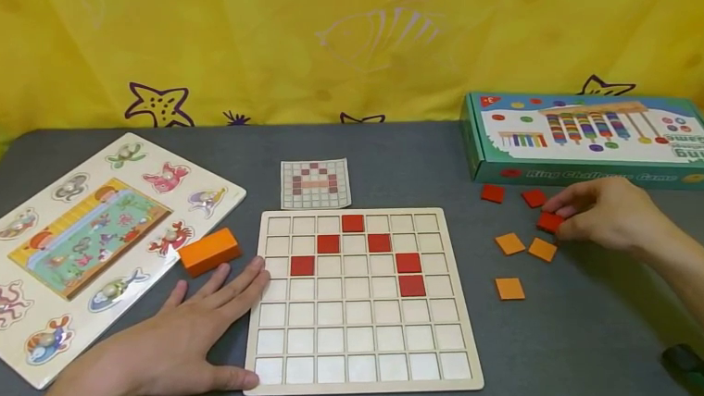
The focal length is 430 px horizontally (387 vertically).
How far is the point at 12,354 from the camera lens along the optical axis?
1.377 feet

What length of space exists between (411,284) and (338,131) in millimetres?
279

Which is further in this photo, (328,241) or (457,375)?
(328,241)

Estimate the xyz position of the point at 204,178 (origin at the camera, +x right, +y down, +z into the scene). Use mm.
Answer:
(-194, -28, 561)

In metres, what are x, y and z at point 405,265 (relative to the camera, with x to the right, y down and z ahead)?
(0.060, 0.084, 0.493)

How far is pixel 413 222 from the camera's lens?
53.0 cm

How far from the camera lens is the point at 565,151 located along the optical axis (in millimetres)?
549

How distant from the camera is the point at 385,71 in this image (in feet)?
1.865

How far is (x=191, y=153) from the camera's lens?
595 mm

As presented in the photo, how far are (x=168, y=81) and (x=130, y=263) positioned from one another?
0.274 metres

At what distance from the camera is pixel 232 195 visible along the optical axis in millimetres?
545

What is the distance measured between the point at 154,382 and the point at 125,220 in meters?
0.258

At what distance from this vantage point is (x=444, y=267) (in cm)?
49.3

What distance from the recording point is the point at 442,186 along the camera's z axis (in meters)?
0.567

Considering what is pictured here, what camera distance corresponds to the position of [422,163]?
59.4 centimetres

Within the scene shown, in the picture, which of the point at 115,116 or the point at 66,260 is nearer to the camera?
the point at 66,260

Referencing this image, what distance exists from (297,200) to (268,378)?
23.0 centimetres

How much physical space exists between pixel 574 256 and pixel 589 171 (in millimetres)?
131

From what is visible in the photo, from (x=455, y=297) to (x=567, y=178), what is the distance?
0.236 m

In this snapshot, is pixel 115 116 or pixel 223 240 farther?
pixel 115 116

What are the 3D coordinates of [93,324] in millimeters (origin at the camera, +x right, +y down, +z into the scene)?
(-263, 143, 440)

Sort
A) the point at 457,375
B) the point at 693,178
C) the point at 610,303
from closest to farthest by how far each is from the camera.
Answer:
the point at 457,375, the point at 610,303, the point at 693,178

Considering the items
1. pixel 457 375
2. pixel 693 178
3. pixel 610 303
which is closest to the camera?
pixel 457 375
